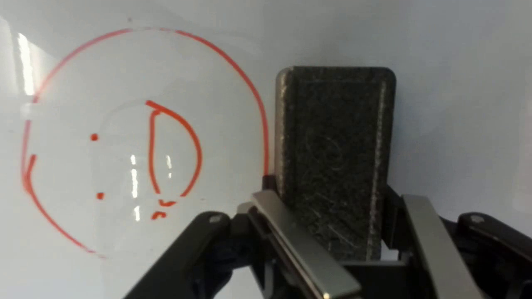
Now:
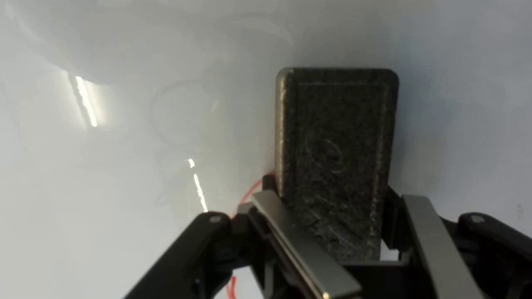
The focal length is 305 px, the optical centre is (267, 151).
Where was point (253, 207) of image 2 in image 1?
on the gripper
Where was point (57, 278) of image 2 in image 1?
out of view
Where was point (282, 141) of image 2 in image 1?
moved
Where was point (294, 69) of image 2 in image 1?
moved
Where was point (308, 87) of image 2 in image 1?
moved
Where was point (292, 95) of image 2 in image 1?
moved
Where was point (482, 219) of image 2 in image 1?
on the gripper
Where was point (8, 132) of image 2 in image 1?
out of view
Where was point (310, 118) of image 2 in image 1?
moved
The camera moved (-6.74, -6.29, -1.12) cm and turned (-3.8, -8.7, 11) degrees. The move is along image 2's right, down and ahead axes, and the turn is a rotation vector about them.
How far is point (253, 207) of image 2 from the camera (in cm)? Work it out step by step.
Match in image 1: it moves with the camera, so can't triangulate
Estimated depth ≈ 12.4 cm
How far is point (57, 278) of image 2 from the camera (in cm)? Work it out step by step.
Match in image 1: out of view, so can't triangulate
Estimated depth ≈ 17.7 cm
